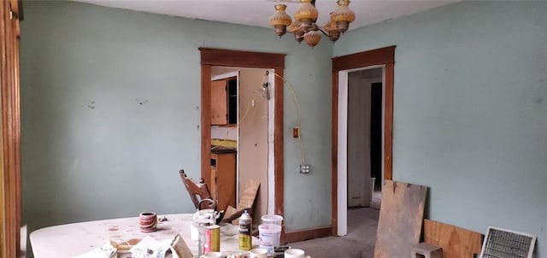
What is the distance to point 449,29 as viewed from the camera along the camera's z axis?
3.45 meters

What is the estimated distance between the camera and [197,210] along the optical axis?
8.39 feet

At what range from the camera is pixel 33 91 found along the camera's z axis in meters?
3.28

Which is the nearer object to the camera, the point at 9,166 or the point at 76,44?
the point at 9,166

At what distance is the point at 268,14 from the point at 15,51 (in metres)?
2.18

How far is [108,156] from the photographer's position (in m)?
3.61

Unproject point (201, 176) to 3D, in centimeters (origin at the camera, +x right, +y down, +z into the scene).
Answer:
(-74, 49, 403)

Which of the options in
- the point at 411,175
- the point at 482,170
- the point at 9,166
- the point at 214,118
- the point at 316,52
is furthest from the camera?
the point at 214,118

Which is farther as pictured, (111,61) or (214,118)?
(214,118)

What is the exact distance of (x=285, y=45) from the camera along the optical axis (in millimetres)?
4492

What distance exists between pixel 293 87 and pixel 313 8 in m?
2.37

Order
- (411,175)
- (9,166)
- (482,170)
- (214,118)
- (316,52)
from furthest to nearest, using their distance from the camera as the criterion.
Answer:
(214,118), (316,52), (411,175), (482,170), (9,166)

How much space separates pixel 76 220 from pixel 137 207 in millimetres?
522

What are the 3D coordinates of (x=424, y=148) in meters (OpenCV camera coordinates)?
(1.41, 0.18, 3.68)

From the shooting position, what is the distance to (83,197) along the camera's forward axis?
3510 millimetres

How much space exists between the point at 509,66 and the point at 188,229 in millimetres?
2656

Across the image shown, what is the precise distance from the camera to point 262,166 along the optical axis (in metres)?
4.86

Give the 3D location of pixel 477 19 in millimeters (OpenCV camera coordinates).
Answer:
(1677, -904, 3236)

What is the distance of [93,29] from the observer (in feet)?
11.5

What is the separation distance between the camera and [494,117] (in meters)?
3.12

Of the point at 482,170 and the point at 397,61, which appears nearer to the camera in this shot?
the point at 482,170

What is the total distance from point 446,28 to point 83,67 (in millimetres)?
3230

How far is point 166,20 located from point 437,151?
9.31 feet
